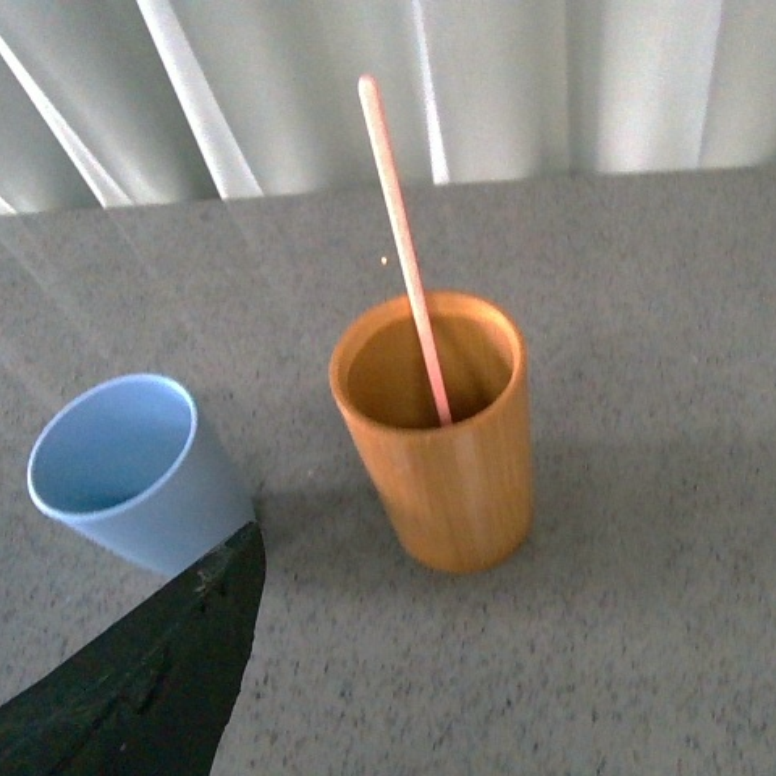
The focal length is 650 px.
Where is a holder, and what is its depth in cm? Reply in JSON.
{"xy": [438, 437], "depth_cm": 23.7}
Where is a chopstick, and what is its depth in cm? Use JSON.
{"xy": [404, 249], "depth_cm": 26.4}
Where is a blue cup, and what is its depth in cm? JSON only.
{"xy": [131, 471], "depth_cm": 33.7}
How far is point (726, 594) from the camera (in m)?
0.316
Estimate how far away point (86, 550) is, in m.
0.378
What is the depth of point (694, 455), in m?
0.366
